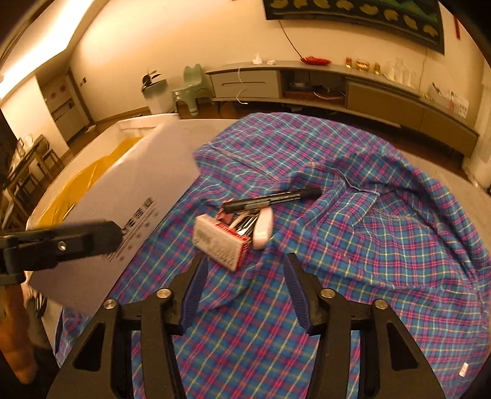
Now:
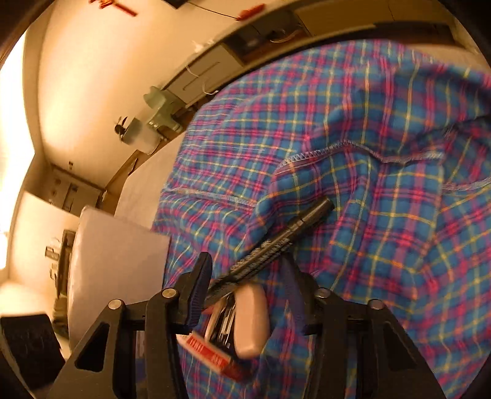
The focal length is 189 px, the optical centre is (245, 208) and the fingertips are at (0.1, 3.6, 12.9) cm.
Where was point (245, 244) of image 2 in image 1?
[274, 188]
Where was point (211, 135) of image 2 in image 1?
[262, 133]
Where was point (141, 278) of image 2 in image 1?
[172, 184]
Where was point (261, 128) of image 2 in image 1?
[297, 146]
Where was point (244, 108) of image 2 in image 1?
[292, 131]
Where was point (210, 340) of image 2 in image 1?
[235, 227]
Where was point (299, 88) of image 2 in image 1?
[327, 139]
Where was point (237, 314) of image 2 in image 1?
[259, 218]
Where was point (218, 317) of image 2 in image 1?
[245, 217]
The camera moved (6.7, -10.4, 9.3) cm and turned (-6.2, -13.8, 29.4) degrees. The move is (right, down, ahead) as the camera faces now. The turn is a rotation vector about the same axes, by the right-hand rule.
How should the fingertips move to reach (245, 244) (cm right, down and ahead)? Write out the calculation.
Match in image 1: (274, 188)
Lens distortion: small
Corrected for the turn = (274, 188) rotated by (6.2, 13.8, -29.4) degrees = (302, 141)
Shift in y = 141 - 244 = -103 px
Pixels from centre = 141 - 208 = -67 px
Depth = (focal length * move down - pixels from centre * move ahead) / shift = (189 * (-10.4) - (-67) * 9.3) / (-103) = (-1965.6 - (-623.1)) / (-103) = -1342.5 / (-103) = 13.0 cm
Right of the camera = (x - centre x) * depth / focal length = (245 - 245) * 13.0 / 189 = 0.0 cm
Down from the camera = (y - centre y) * depth / focal length = (244 - 208) * 13.0 / 189 = 2.5 cm
From the fingertips = (right, down, depth) - fingertips = (0.0, 2.5, 13.0) - (0.1, 3.6, 12.9) = (-0.1, -1.1, 0.1) cm
Would closing now pinch that exact spot? maybe
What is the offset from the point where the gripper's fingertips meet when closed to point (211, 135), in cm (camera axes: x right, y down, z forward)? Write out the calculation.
Match in image 1: (262, 133)
Lens distortion: small
Corrected for the turn = (262, 133) rotated by (6.2, 13.8, -29.4) degrees = (261, 96)
Shift in x = 261 - 211 = 50 px
Pixels from centre = 261 - 245 = 16 px
Depth = (focal length * move right - pixels from centre * move ahead) / shift = (189 * 6.7 - 16 * 9.3) / 50 = (1266.3 - 148.8) / 50 = 1117.5 / 50 = 22.4 cm
Right of the camera ~ -4.3 cm
Down from the camera ~ -9.2 cm
From the fingertips = (right, down, depth) - fingertips = (-4.3, -9.2, 22.4) - (0.1, 3.6, 12.9) = (-4.4, -12.8, 9.5) cm
Would closing now pinch that exact spot? no
